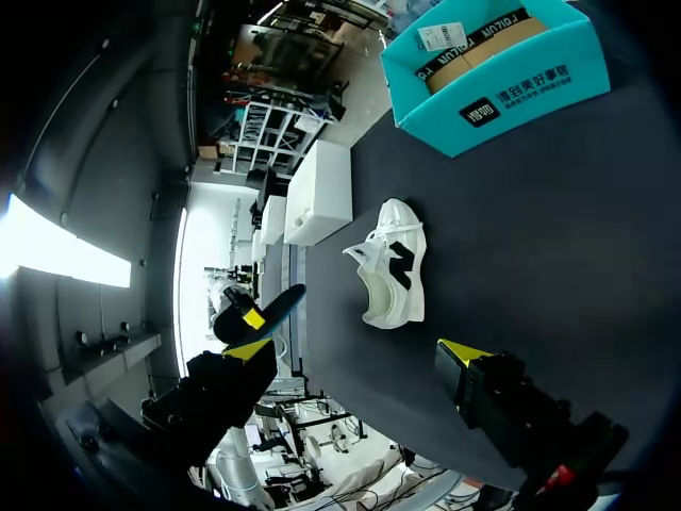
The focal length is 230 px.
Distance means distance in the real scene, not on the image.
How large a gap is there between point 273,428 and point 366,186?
5.70 m

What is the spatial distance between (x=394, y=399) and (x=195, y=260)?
492.2 cm

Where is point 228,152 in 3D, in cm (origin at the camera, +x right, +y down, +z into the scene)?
(-276.3, -235.1, 381.7)

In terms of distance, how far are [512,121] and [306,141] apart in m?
4.30

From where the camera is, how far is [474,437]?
28.4cm

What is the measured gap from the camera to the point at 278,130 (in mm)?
3652

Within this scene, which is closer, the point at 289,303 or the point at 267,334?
the point at 267,334

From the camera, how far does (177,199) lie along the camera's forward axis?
3644 mm

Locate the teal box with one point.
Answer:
(510,92)

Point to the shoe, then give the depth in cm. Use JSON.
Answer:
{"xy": [392, 275], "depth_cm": 42.5}

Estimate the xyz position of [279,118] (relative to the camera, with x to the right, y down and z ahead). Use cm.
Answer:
(-147.6, -273.7, 345.1)

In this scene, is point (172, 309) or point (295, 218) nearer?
point (295, 218)

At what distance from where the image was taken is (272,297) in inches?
75.22

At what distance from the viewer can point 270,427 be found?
12.991ft

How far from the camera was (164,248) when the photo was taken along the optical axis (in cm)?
343.6

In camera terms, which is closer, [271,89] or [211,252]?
[271,89]

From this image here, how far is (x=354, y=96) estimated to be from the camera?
2.54m

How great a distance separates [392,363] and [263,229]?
1746mm

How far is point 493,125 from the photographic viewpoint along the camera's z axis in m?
0.28
